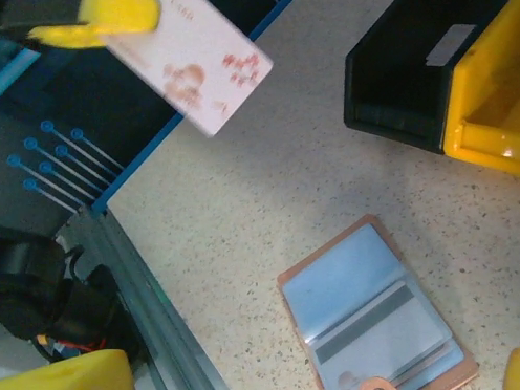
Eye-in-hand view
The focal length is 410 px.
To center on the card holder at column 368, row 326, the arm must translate right.
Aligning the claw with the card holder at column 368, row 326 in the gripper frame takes 4.0 centimeters right and 13.1 centimeters down.
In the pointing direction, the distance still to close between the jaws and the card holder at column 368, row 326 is 16.6 centimeters.
